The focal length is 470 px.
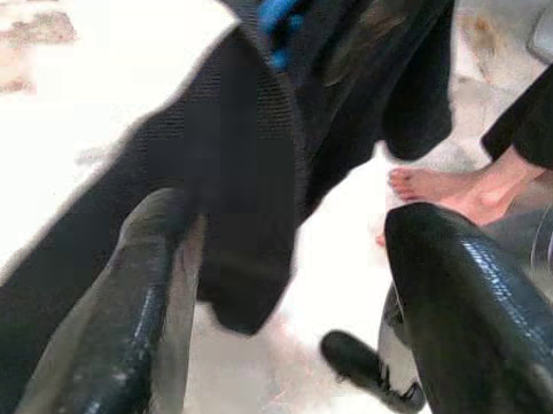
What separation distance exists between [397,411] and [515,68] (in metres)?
0.910

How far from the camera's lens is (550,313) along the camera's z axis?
62 mm

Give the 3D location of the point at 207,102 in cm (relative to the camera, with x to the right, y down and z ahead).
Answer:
(-2.5, -3.7, 16.3)

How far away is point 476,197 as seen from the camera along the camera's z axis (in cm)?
84.7

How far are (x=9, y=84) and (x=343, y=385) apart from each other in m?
0.902

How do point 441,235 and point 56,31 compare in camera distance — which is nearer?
point 441,235

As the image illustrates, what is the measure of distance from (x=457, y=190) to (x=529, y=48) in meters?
0.632

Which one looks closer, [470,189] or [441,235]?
[441,235]

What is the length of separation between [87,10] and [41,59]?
0.175 m

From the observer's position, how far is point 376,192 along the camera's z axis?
1.012 meters

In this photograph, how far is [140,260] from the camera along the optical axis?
0.066 meters

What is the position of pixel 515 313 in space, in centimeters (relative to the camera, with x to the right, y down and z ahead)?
(3.1, 1.4, 6.2)

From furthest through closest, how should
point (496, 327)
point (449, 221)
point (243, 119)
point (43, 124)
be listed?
point (43, 124) → point (243, 119) → point (449, 221) → point (496, 327)

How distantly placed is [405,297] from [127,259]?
0.054m

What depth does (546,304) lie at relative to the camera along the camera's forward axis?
0.207ft

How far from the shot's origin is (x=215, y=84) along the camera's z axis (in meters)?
0.163

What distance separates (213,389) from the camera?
773mm

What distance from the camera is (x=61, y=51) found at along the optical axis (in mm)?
1019

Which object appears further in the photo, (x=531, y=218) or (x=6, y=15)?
(x=6, y=15)

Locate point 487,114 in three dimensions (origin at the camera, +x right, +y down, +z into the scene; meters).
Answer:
(0.503, -0.223, 1.119)

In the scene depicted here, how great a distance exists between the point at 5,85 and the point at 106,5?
1.027 feet

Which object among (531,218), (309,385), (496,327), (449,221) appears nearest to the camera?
(496,327)

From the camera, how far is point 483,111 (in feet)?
3.678
